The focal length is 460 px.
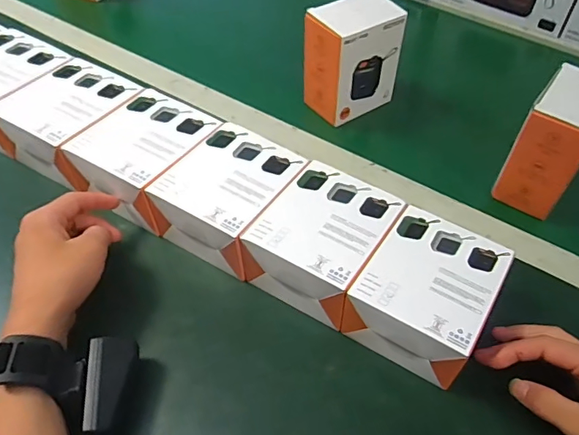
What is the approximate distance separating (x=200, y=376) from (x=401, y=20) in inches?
16.94

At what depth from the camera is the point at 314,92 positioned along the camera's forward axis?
57.7cm

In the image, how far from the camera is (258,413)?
33.4 centimetres

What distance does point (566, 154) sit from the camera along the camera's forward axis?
409 millimetres

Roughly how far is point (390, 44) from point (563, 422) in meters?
0.43

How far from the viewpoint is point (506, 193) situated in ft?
1.57

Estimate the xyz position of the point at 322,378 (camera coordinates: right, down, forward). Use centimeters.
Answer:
(2.7, 12.9, 35.2)

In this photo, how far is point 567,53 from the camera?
698 mm

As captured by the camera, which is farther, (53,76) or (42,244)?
(53,76)

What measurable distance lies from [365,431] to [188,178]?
0.844ft

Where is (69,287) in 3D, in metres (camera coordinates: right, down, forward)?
(-0.158, 0.053, 0.346)

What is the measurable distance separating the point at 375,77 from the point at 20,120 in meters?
0.37

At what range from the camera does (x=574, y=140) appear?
399mm

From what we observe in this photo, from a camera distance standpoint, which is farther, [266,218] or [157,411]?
[266,218]

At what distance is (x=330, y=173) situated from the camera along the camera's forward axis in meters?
0.42

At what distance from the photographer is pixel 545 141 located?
0.42 meters

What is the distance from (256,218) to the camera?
1.261ft

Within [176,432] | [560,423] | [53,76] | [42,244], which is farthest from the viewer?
[53,76]

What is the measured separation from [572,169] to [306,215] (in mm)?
256

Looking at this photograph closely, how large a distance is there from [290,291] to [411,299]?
10.5 centimetres

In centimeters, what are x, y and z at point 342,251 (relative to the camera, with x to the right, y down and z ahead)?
(4.2, 2.8, 35.9)

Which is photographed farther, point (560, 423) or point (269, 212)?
point (269, 212)

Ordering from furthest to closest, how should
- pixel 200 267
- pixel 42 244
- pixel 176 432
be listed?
1. pixel 200 267
2. pixel 42 244
3. pixel 176 432
